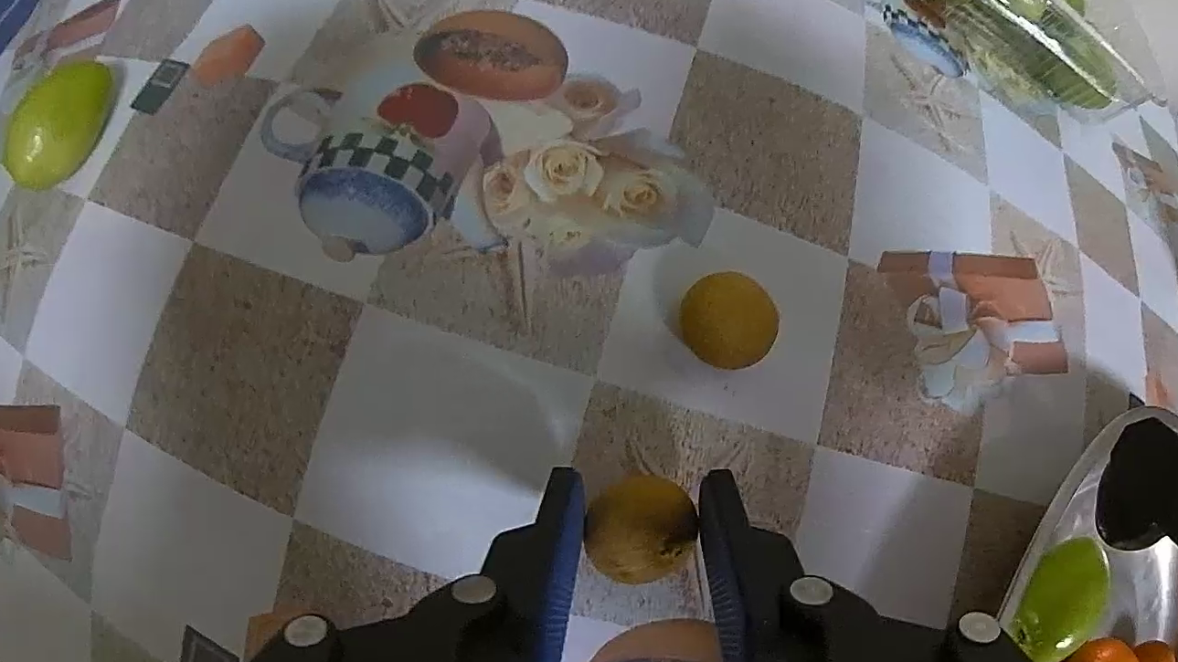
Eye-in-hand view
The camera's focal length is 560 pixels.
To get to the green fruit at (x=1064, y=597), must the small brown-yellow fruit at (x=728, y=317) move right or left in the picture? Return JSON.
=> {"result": "right"}
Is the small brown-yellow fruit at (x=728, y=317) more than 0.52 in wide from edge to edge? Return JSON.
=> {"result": true}
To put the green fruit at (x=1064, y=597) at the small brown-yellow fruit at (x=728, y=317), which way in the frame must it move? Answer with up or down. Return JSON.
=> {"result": "up"}
